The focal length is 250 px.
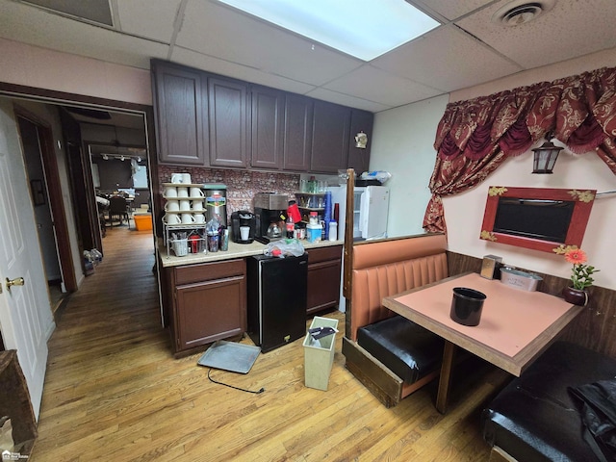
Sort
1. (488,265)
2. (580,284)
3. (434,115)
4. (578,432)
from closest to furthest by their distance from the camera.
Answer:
1. (578,432)
2. (580,284)
3. (488,265)
4. (434,115)

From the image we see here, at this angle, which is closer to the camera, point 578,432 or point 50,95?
point 578,432

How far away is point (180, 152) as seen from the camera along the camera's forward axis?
2.08 metres

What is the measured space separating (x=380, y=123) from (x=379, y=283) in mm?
2068

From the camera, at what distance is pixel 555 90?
174 cm

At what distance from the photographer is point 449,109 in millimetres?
2338

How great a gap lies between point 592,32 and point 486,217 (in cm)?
125

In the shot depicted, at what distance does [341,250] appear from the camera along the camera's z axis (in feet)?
8.82

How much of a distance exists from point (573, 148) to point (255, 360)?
2.79 meters

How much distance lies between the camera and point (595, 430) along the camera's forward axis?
1003 millimetres

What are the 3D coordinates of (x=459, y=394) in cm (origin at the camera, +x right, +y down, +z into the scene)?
(109, 117, 180)

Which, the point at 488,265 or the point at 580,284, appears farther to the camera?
the point at 488,265

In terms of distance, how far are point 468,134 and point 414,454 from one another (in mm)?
2379

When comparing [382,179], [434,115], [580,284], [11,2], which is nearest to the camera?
[11,2]

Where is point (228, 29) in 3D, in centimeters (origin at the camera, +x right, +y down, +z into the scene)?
(-47, -119, 147)

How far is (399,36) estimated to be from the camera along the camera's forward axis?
1540mm

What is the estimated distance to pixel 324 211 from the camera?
2.76 meters

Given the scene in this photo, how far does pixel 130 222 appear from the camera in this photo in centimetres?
813

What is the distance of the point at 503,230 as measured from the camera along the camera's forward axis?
6.74 feet

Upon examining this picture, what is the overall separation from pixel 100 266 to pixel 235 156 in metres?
3.48

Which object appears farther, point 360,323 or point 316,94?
point 316,94

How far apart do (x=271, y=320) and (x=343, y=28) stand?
7.10ft

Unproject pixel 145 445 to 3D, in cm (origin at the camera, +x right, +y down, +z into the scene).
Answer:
(-90, 119, 138)
